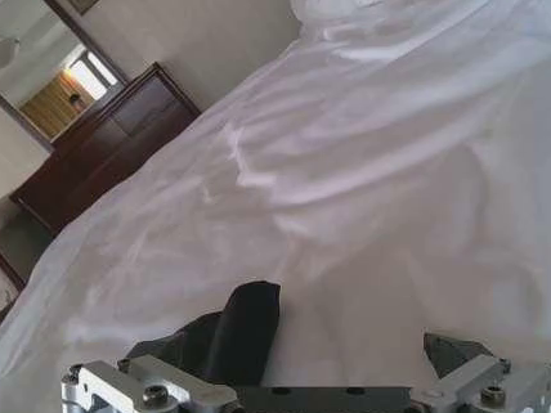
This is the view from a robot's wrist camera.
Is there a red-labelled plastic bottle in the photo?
No, no red-labelled plastic bottle is visible.
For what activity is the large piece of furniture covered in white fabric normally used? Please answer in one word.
Sleeping
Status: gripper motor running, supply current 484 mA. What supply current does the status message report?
484 mA
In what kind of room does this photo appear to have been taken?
A bedroom
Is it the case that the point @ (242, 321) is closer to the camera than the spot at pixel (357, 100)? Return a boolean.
true
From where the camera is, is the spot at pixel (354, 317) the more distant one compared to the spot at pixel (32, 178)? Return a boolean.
false
